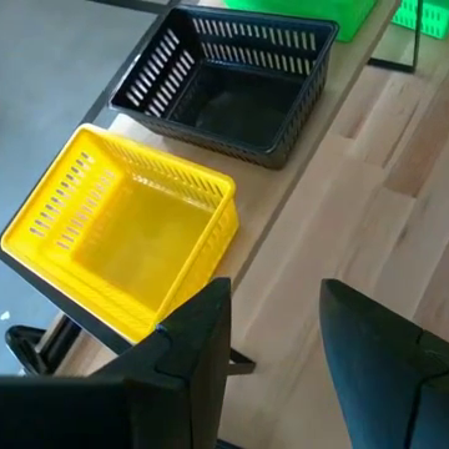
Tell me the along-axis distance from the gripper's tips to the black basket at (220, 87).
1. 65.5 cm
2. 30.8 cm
2. 30.8 cm
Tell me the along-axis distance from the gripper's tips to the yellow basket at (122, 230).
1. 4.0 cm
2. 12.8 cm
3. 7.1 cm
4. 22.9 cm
4. 22.9 cm
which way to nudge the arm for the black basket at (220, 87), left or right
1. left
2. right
1. left
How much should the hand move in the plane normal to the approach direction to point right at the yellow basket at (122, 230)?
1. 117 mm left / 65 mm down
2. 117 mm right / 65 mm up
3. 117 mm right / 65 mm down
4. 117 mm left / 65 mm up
1. 117 mm left / 65 mm down
